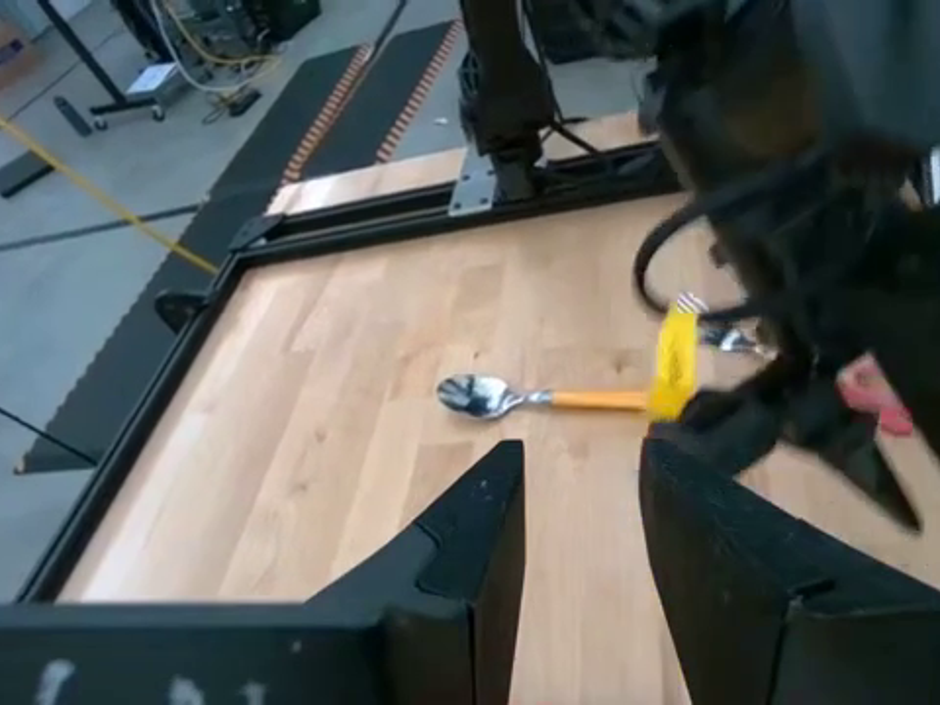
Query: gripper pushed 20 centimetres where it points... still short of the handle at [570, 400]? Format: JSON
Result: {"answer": true}
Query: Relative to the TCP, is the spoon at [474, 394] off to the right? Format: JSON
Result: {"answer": false}
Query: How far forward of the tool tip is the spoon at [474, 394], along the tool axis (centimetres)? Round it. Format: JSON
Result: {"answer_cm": 38}
